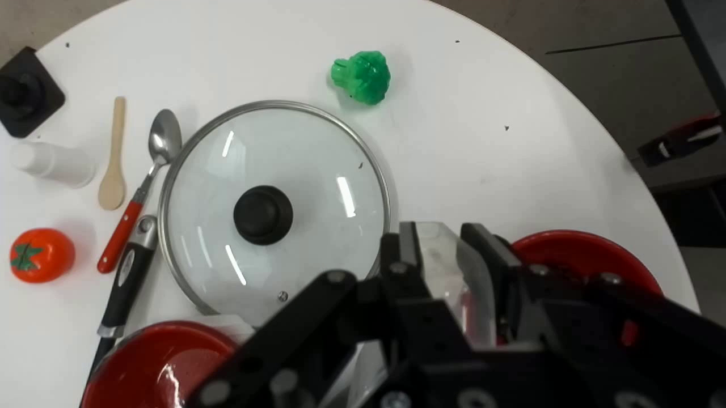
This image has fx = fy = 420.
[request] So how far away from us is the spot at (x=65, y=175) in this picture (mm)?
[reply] 447 mm
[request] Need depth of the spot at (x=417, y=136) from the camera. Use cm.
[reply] 43.8 cm
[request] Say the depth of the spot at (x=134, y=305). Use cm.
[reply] 45.5 cm
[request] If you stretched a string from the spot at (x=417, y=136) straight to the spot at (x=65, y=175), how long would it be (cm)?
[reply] 37.9 cm
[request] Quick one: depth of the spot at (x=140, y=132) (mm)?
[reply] 473 mm
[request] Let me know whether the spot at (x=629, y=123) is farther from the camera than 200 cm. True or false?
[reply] false
